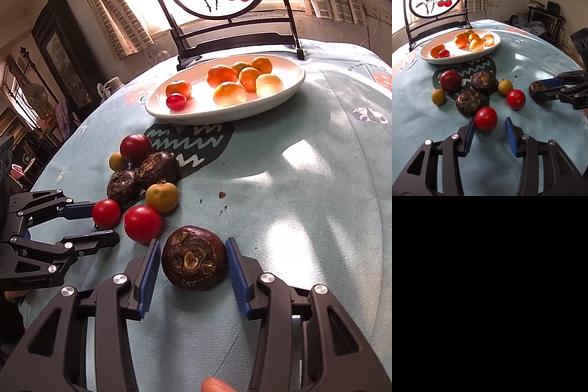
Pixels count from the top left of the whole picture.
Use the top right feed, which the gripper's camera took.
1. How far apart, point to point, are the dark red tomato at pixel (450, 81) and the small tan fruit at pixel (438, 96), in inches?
around 1.3 inches
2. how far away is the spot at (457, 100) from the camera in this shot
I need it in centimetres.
around 12.7 centimetres
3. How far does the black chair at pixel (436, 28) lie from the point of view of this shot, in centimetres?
around 33.5 centimetres
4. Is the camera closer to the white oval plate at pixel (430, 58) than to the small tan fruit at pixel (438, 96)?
no
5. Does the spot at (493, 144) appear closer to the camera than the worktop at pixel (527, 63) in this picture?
yes
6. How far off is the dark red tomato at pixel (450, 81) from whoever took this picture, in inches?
around 5.4 inches
